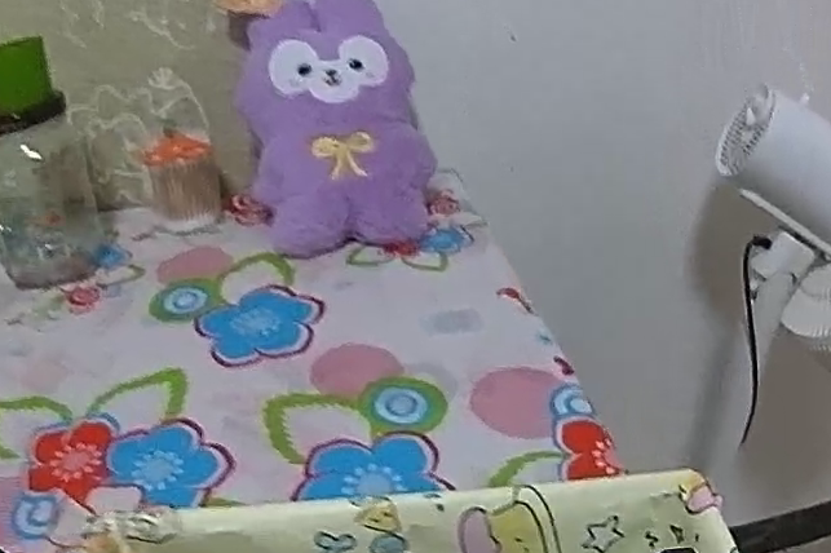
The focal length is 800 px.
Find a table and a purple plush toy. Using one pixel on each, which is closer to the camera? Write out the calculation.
Table: pixel (284, 357), depth ≈ 48.1 cm
Purple plush toy: pixel (343, 131), depth ≈ 56.6 cm
Compare the depths: 48.1 < 56.6
Closer: table
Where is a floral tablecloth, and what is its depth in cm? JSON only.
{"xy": [207, 408], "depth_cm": 44.3}
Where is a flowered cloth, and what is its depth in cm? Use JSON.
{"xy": [129, 434], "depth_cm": 42.9}
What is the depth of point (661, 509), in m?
0.233
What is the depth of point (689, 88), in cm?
70.0
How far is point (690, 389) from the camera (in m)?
0.900
